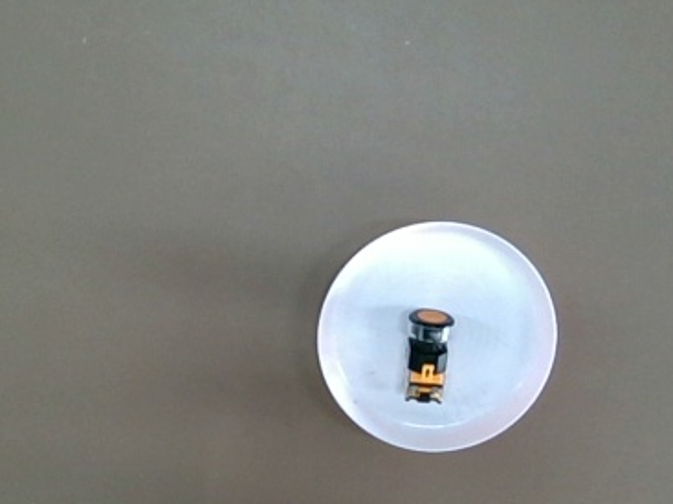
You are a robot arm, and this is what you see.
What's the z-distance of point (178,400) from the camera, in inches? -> 22.8 inches
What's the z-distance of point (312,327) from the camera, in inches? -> 22.4 inches
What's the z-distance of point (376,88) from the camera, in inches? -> 21.4 inches
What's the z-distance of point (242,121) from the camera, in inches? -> 21.6 inches
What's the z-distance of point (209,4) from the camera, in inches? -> 21.2 inches
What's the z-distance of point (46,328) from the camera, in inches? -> 22.5 inches
